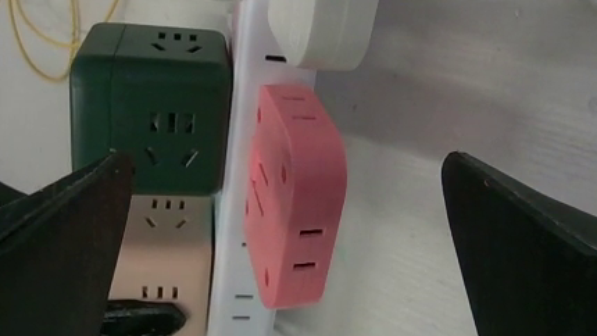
Picture this frame reflected across its horizontal center line. On which side of the dark green cube adapter at pixel <149, 85>, right or left, does the pink plastic plug at pixel <297, 154> land?
a) left
b) right
=> b
Suppose the pink plastic plug at pixel <297, 154> and the dark green cube adapter at pixel <149, 85> swapped spots. In the image, which side of the pink plastic plug at pixel <297, 154> would the dark green cube adapter at pixel <149, 85> then be on: right or left?
a) left
b) right
=> b
Taking the top-left corner as the origin, which would have the minimum y pixel coordinate, the dark green cube adapter at pixel <149, 85> or the pink plastic plug at pixel <297, 154>?
a) the dark green cube adapter
b) the pink plastic plug
=> a
Moving your eyes downward from the top of the picture, which do you hit first: the dark green cube adapter at pixel <149, 85> or the pink plastic plug at pixel <297, 154>?
a) the dark green cube adapter
b) the pink plastic plug
=> a
